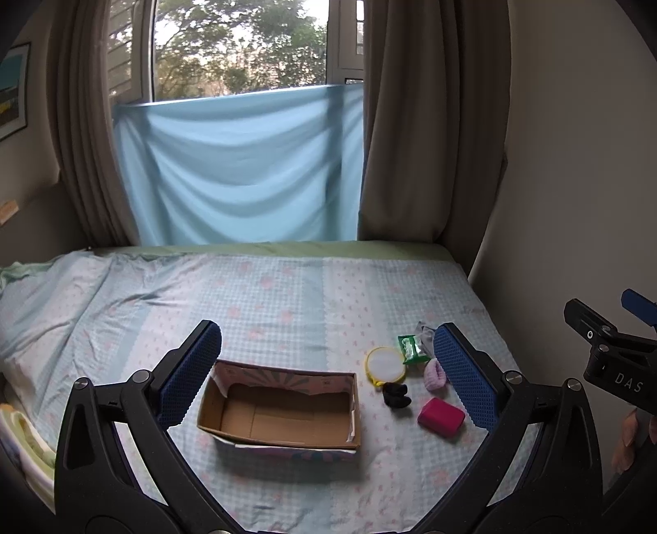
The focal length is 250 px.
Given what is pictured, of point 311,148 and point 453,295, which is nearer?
point 453,295

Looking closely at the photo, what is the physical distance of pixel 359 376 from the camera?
62.2 cm

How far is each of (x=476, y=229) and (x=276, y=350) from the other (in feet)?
2.997

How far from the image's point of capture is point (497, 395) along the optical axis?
0.219ft

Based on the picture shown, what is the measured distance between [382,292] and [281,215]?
2.007 ft

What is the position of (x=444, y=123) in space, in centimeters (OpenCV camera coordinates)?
(40.5, -45.9, 73.3)

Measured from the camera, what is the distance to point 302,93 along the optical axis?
913mm

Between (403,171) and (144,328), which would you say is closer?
(144,328)

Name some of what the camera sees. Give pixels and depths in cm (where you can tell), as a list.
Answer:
- light green under-sheet [287, 247]: 111.7 cm
- smooth light blue cloth [242, 164]: 105.0 cm
- arched window [242, 44]
- wide bed [287, 296]: 86.9 cm

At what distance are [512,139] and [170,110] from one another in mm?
1483

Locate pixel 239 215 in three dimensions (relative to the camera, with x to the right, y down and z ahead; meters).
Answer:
(-0.440, -0.196, 1.179)

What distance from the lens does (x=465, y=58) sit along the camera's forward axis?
1.975 ft

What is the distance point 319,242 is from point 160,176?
883mm

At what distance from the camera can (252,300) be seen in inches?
33.21

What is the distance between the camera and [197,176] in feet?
3.469

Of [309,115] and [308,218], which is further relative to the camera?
[308,218]

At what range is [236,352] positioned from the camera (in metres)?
0.665

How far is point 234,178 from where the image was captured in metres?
1.082
